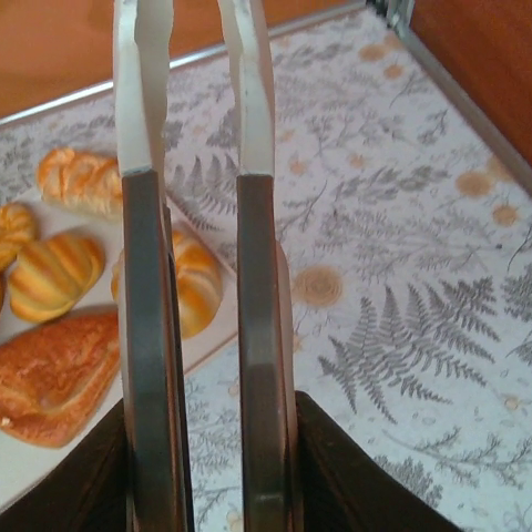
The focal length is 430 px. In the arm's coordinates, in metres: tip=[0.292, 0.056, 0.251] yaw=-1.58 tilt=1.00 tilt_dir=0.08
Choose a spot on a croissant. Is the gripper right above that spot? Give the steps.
Croissant: pixel (81, 182)
Spot straight below the gripper: (213, 414)
Offset right in the image ≈ -0.147 m
Offset up in the image ≈ 0.255 m
Image right, in the arm's axes = (cos(yaw), sin(yaw)) = (cos(-1.58), sin(-1.58)) = (-0.009, -1.000)
Image up, in the arm's axes = (-sin(yaw), cos(yaw)) = (1.000, -0.009)
Move = offset right * image right + offset up * image up = -0.147 * (-0.009, -1.000) + 0.255 * (1.000, -0.009) = (0.256, 0.145) m
Target = tip + move = (0.292, 0.056) + (0.256, 0.145) = (0.548, 0.201) m
Distance to move = sqrt(0.256^2 + 0.145^2) = 0.294 m
Lined up (within 0.02 m)? 0.294 >= 0.02, so no
